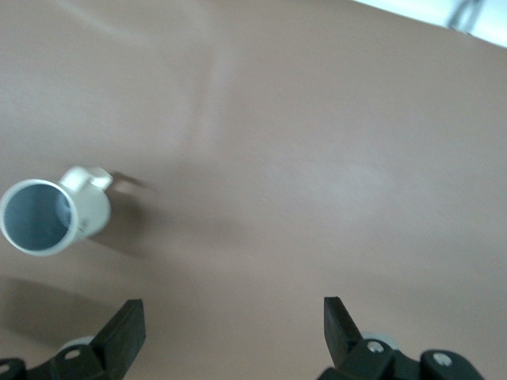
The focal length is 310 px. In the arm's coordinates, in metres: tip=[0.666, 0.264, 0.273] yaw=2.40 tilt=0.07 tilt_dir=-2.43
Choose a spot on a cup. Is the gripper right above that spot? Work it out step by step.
Cup: at (46, 215)
Where the gripper would land: (244, 224)
Gap right in the picture ≈ -0.246 m
Gap up in the picture ≈ 0.021 m
Picture right, in the arm's axes = (cos(yaw), sin(yaw)) = (cos(2.40), sin(2.40)) = (-0.737, 0.675)
Picture up, in the arm's axes = (-sin(yaw), cos(yaw)) = (-0.675, -0.737)
Move = gap right * picture right + gap up * picture up = -0.246 * (-0.737, 0.675) + 0.021 * (-0.675, -0.737) = (0.167, -0.182) m
New position = tip + move = (0.666, 0.264) + (0.167, -0.182) = (0.833, 0.082) m
Distance to move = sqrt(0.167^2 + (-0.182)^2) = 0.247 m
Lined up (within 0.02 m)? 0.247 >= 0.02, so no
